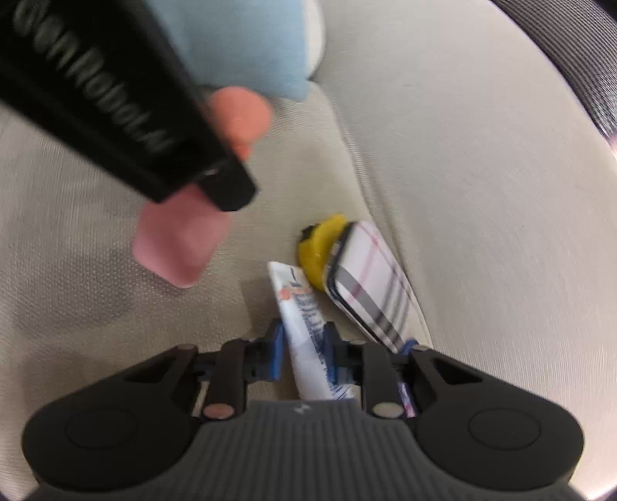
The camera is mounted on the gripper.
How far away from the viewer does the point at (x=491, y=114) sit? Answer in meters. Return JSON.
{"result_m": 0.241}
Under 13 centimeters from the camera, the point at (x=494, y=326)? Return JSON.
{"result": false}
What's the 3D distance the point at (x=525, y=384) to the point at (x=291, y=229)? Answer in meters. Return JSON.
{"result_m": 0.308}
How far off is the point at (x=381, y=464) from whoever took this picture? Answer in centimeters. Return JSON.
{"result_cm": 4.2}
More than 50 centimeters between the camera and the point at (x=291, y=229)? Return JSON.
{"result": false}
